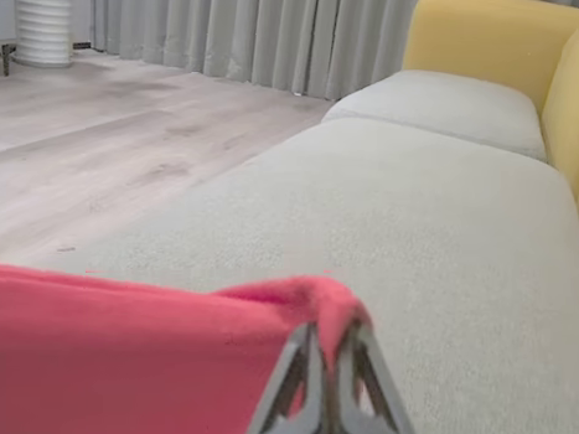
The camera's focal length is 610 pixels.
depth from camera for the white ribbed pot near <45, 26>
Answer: 3.08 m
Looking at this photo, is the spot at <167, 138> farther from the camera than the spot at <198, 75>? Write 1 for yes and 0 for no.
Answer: 0
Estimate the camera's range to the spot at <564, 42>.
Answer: 2.22 m
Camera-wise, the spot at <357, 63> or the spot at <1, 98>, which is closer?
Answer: The spot at <1, 98>
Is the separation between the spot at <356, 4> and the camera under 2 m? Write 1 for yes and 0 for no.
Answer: 0
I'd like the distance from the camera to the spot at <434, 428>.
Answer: 0.40 m
